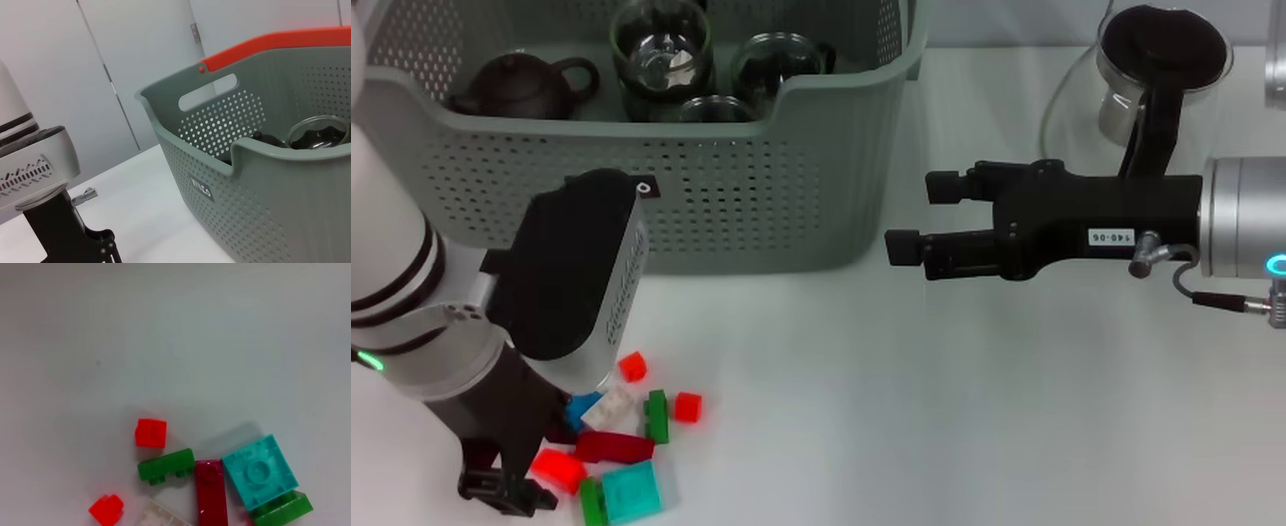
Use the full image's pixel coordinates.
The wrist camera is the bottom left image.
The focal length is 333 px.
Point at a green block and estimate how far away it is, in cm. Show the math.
Location: (165, 465)
Edge pixels: (140, 476), (194, 460)
Apparent size = sqrt((194 - 140)**2 + (476 - 460)**2) = 56 px
Physical size ~ 3.1 cm
Depth = focal length * physical size / apparent size = 333 * 3.1 / 56 = 18.4 cm
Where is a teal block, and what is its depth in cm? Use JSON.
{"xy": [259, 471], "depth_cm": 18.7}
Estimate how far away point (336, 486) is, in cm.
19.5
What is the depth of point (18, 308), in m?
0.212
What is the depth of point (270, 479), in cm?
18.5
